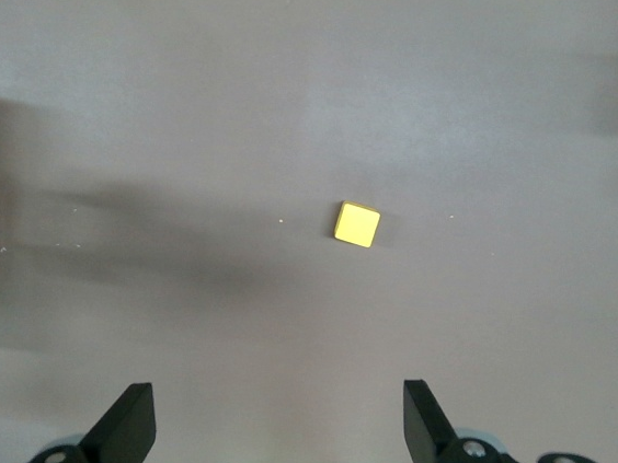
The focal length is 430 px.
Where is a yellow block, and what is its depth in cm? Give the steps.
Pixel: (356, 224)
Edges: (351, 242), (363, 205)
Size in pixels = sqrt((363 - 351)**2 + (242 - 205)**2) = 39 px
Actual size ~ 5.2 cm
Depth = focal length * actual size / size in pixels = 430 * 5.2 / 39 = 57.3 cm
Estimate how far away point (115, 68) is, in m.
0.60
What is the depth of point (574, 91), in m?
0.57
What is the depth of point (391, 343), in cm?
65.0
